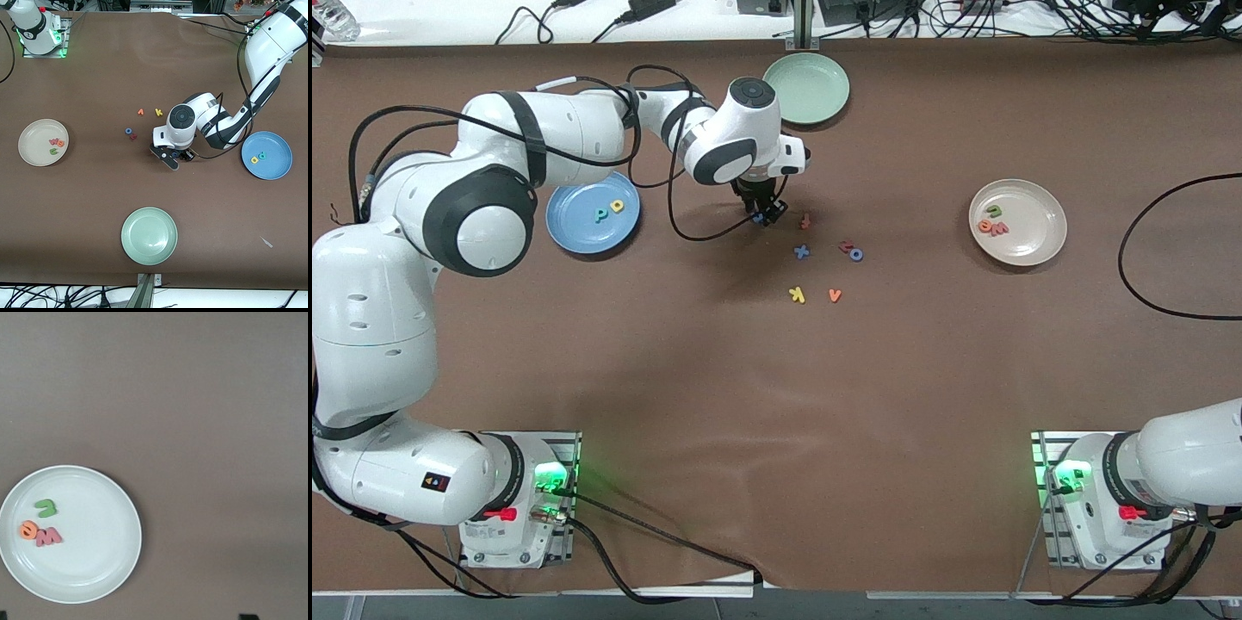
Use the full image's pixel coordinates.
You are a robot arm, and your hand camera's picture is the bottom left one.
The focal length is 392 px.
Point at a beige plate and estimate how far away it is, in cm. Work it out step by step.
Location: (93, 561)
Opposite edges: (69, 466), (69, 603)
Size in pixels = 603 − 466 = 137 px
True size ≈ 20.0 cm
Depth = focal length × true size ÷ size in pixels = 392 × 20.0 ÷ 137 = 57.2 cm
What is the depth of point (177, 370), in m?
0.519
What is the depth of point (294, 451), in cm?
53.9
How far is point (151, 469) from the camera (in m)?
0.543
